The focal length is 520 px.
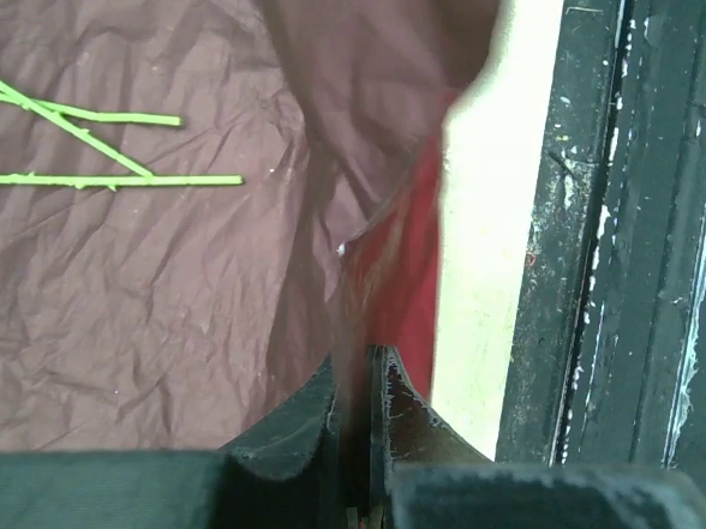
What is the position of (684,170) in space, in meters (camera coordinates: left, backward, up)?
(-0.194, -0.286, 0.055)

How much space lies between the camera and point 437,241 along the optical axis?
0.982 ft

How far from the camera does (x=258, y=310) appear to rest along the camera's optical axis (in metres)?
0.304

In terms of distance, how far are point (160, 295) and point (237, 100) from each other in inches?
4.75

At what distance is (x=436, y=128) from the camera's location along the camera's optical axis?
0.298 meters

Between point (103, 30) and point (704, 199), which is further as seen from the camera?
point (103, 30)

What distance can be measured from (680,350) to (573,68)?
0.577ft

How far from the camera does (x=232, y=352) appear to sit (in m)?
0.303

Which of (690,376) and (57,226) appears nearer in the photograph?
(690,376)

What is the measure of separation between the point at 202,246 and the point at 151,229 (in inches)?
1.20

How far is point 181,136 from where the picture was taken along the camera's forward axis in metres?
0.307

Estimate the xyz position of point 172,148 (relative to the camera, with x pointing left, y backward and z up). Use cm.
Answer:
(10.3, -30.7, 6.7)

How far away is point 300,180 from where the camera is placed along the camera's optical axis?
0.993 ft

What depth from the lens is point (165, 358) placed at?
302mm

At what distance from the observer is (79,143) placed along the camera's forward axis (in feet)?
1.015

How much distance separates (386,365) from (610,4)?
28.3cm

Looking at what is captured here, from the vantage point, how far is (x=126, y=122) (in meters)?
0.308

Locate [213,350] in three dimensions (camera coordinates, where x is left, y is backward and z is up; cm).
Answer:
(7.9, -30.3, -4.9)

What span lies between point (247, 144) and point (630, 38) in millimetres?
231

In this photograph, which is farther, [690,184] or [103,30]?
[103,30]

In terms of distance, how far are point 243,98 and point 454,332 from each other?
182mm
